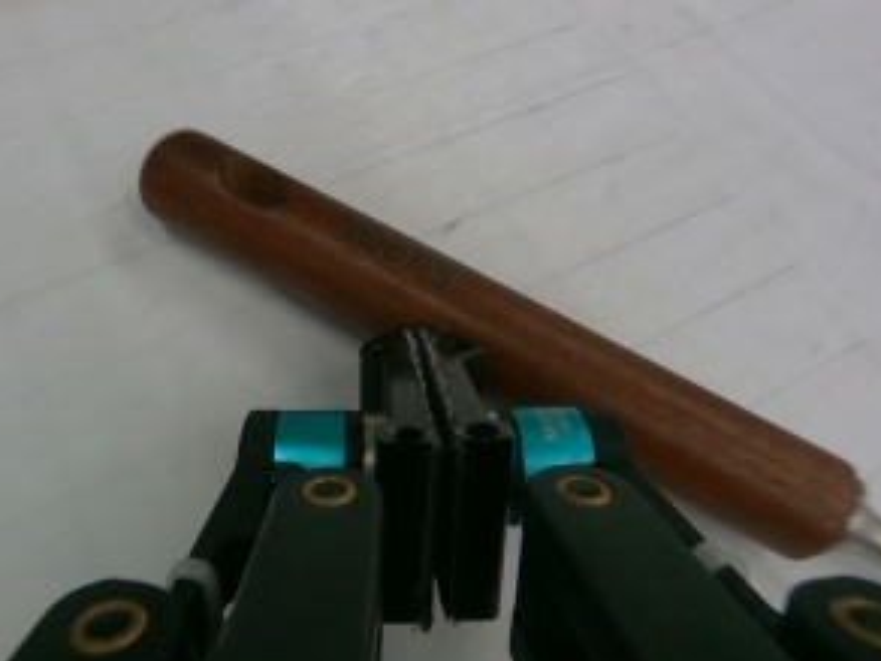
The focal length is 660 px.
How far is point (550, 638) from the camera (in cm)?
6.9
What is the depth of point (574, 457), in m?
0.083
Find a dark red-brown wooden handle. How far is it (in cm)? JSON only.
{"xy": [493, 342], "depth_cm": 11.7}
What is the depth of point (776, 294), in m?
0.162
